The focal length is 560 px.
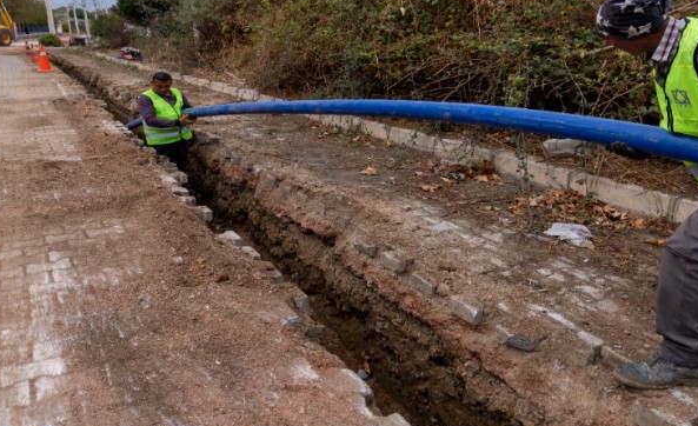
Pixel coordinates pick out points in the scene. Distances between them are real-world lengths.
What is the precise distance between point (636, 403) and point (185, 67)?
1430 cm

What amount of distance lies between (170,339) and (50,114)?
7897 mm

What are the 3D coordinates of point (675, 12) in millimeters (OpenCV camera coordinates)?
(2931, -1804, 4792)

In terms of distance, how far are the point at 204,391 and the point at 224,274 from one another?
3.81 ft

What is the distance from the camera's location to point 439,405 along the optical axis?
352 centimetres

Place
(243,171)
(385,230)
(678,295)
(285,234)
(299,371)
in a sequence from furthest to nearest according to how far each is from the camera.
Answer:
(243,171), (285,234), (385,230), (299,371), (678,295)

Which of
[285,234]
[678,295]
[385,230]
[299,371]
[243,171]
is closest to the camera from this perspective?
[678,295]

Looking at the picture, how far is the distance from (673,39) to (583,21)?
349cm

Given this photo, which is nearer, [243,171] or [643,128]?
[643,128]

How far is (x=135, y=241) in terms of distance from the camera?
428 cm

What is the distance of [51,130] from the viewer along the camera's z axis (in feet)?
26.9

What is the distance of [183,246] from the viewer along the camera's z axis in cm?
418

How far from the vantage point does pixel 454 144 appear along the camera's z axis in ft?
19.2

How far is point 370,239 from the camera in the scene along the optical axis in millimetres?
4270

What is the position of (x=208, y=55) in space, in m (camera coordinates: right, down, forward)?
(-3.59, -4.05, 14.37)

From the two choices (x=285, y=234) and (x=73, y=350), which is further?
(x=285, y=234)

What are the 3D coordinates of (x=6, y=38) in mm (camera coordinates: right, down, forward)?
(-20270, -10396, 33658)

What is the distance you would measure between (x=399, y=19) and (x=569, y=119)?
4504mm

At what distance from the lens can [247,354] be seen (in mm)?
2925

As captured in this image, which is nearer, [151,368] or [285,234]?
[151,368]

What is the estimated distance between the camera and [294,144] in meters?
7.12

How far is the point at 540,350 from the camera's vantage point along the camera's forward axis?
2.93 m

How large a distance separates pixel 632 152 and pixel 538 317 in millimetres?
1052
